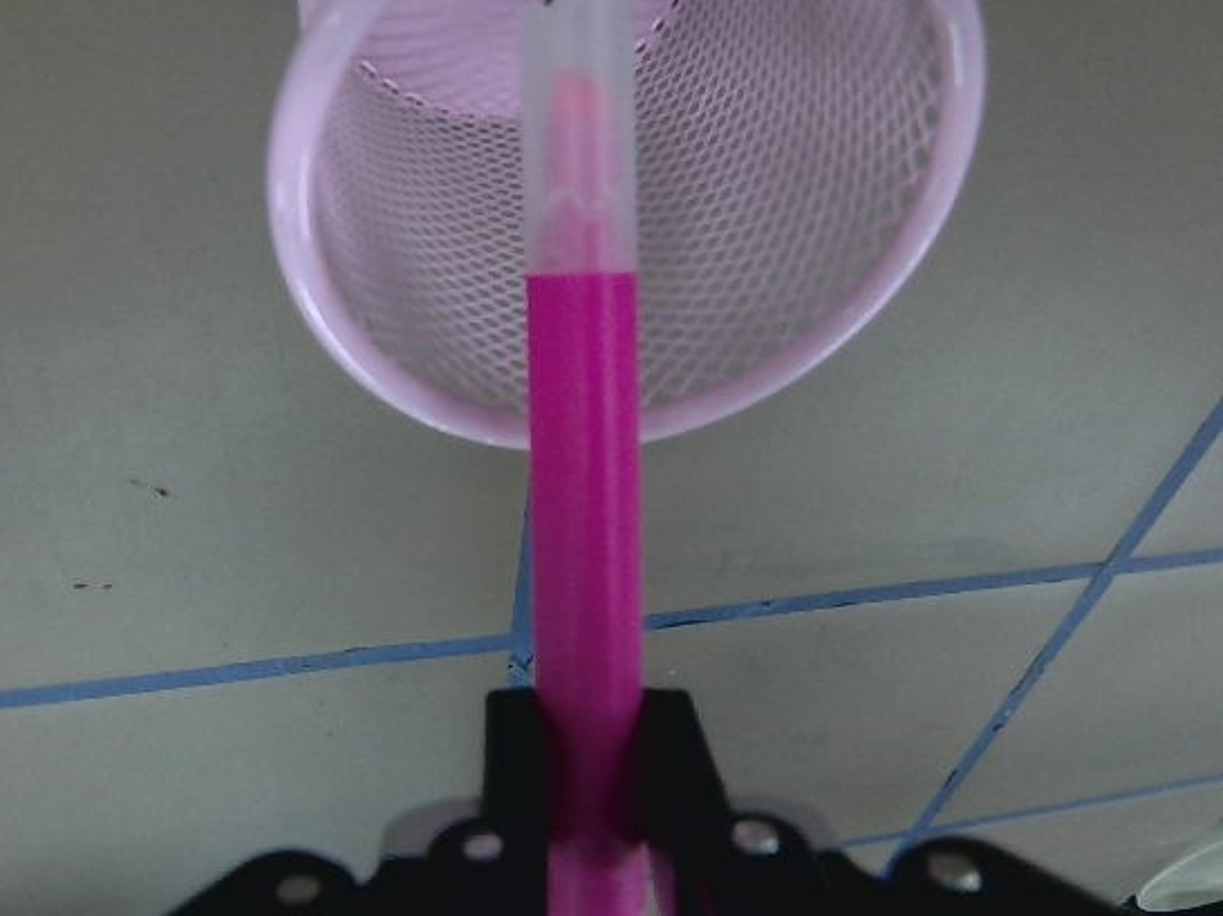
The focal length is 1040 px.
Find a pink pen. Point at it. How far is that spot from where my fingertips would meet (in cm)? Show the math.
Where the fingertips would meet: at (587, 753), depth ~ 16.0 cm
Pink pen: at (579, 92), depth ~ 13.4 cm
Ahead = object depth - fingertip depth = 13.4 - 16.0 = -2.6 cm
Right of the fingertips ~ -0.3 cm
Down from the fingertips ~ -9.4 cm
Total distance = sqrt(ahead**2 + right**2 + down**2) = sqrt((-2.6)**2 + (-0.3)**2 + (-9.4)**2) = 9.8 cm
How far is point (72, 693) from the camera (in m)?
0.34
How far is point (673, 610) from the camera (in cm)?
37.7
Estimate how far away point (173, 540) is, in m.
0.30
